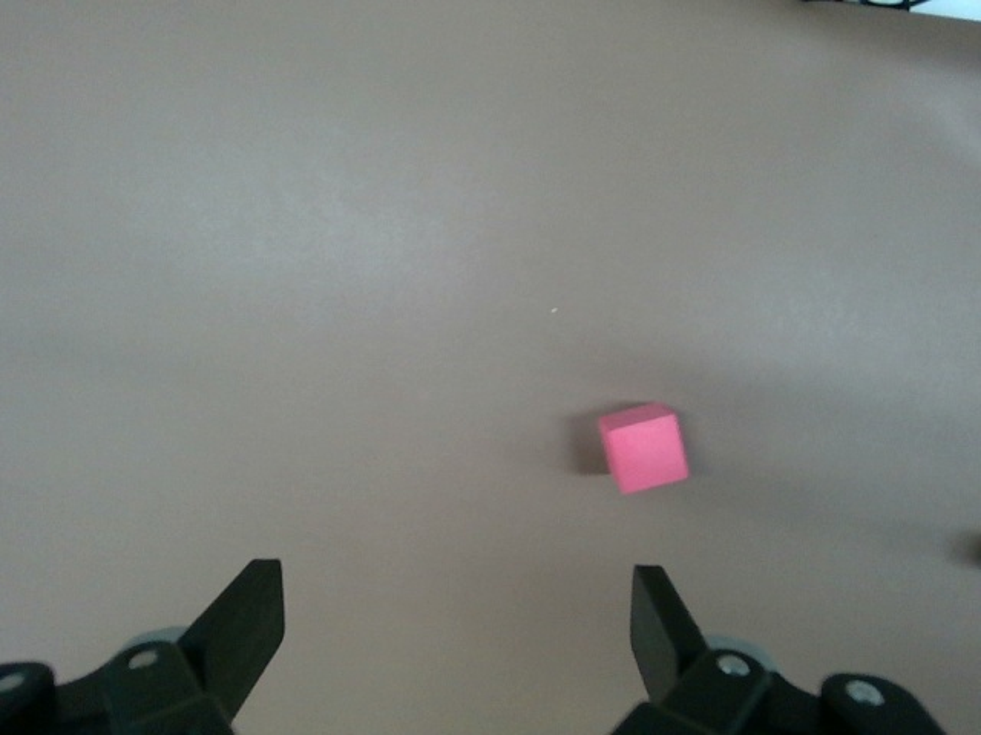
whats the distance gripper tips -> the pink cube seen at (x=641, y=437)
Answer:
38.0cm.
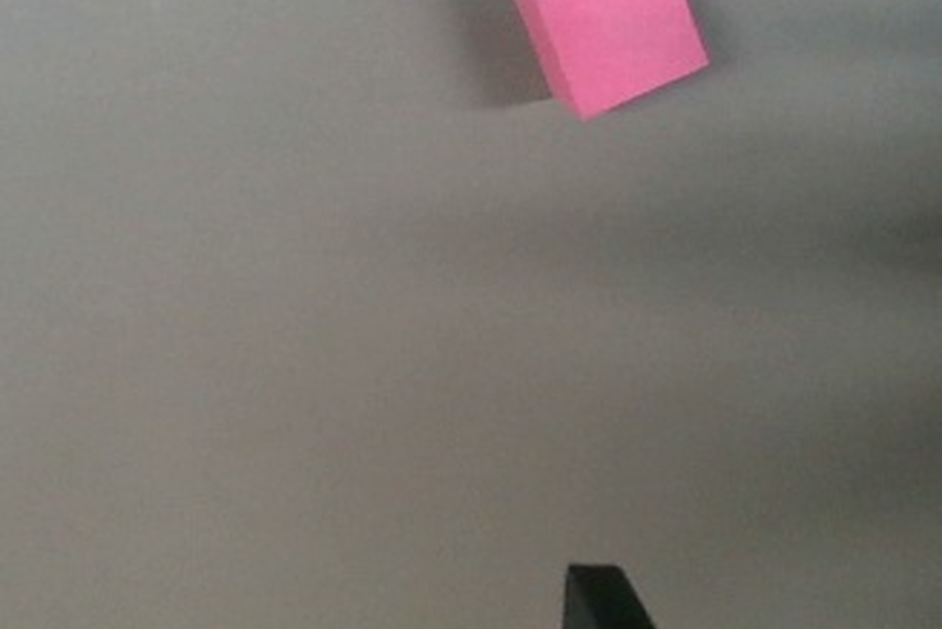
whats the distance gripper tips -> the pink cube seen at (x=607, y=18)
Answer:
37.0cm.
